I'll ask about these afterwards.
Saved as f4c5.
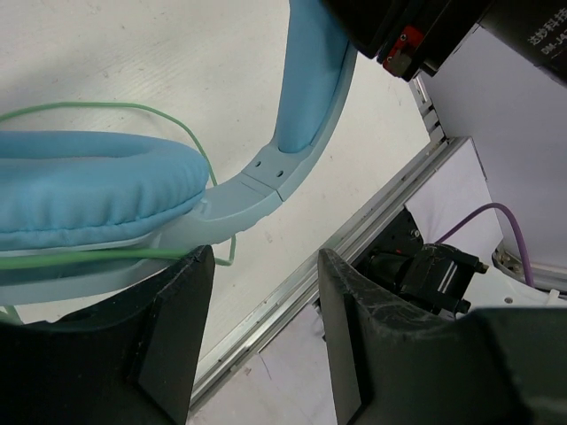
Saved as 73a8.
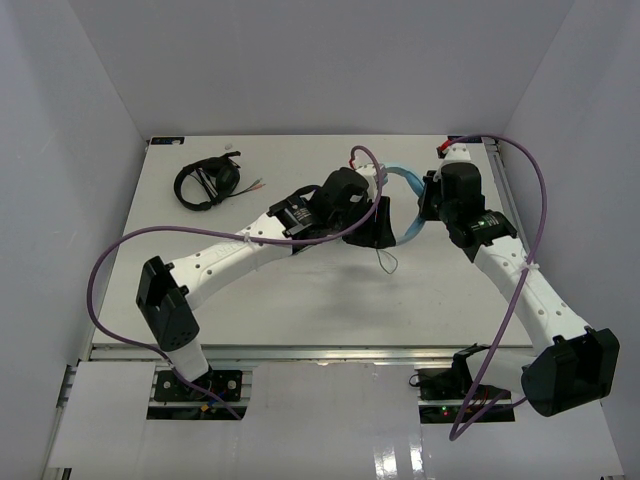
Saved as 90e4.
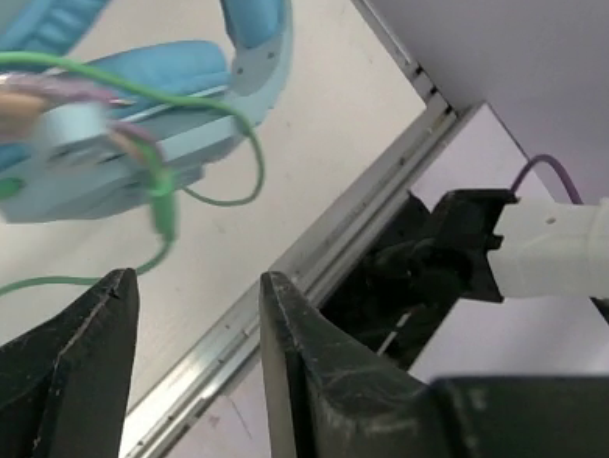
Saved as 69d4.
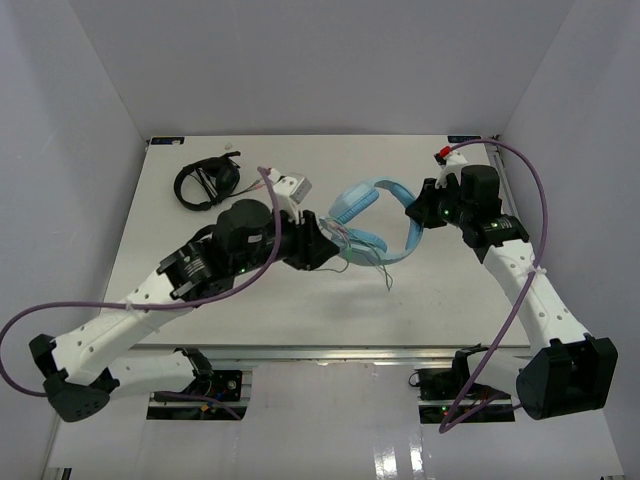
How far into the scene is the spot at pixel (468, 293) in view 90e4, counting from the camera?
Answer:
49.9 cm
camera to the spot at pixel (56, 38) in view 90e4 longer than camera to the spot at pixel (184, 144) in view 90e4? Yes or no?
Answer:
no
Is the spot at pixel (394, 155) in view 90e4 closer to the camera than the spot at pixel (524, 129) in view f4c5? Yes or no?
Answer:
no
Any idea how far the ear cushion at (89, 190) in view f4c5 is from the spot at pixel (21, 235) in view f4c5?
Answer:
2.1 cm
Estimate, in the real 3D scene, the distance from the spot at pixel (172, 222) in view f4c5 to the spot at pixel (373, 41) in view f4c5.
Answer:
10.3 cm
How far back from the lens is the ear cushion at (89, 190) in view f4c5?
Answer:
10.0 cm
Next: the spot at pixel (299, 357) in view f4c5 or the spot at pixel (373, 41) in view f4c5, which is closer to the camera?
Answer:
the spot at pixel (373, 41) in view f4c5
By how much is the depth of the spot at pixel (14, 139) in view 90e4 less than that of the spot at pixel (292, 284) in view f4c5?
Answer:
25.4 cm
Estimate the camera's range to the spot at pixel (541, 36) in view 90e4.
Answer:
67.7 cm
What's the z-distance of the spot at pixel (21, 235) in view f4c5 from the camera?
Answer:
9.3 cm
